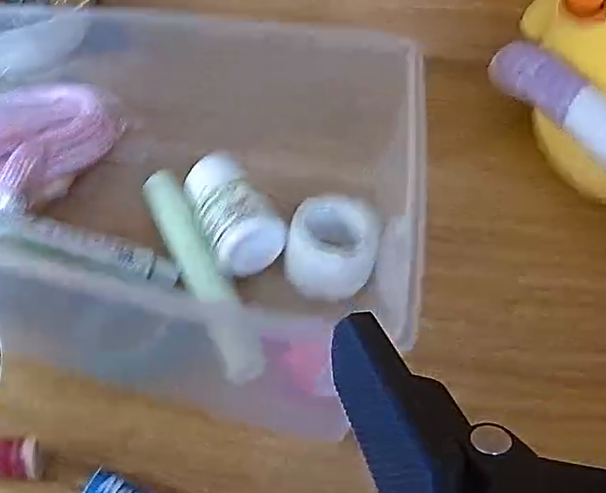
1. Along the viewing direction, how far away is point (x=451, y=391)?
about 22.0 cm
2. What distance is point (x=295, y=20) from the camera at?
about 37.6 cm
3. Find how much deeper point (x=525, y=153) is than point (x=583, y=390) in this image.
about 9.9 cm
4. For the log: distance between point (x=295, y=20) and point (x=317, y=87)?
about 12.8 cm
